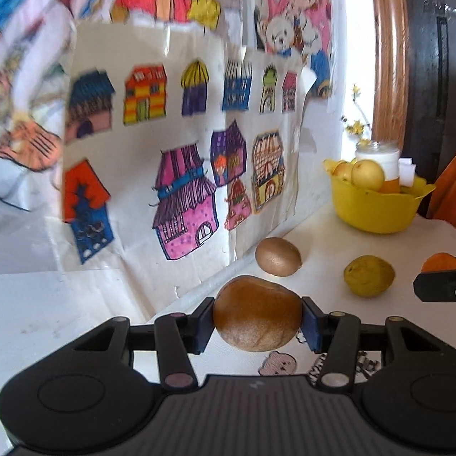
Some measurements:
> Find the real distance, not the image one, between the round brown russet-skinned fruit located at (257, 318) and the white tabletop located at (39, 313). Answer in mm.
approximately 187 mm
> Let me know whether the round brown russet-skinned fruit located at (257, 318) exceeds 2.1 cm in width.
yes
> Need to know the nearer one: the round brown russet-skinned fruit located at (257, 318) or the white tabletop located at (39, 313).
the round brown russet-skinned fruit
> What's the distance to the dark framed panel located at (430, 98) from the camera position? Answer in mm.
approximately 559 mm
